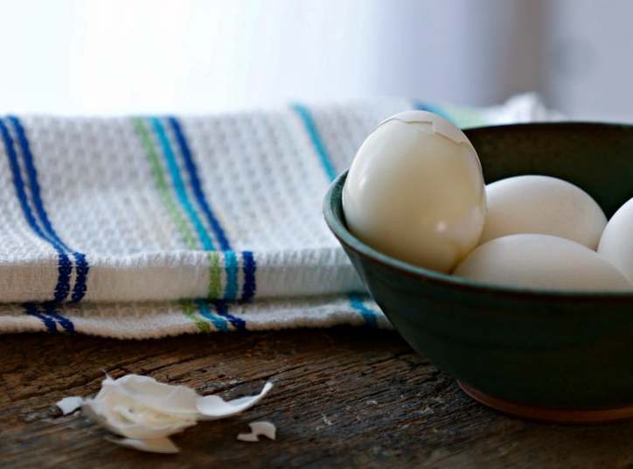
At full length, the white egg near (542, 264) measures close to 2.2 inches.
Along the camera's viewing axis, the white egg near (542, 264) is 18.0 inches out.
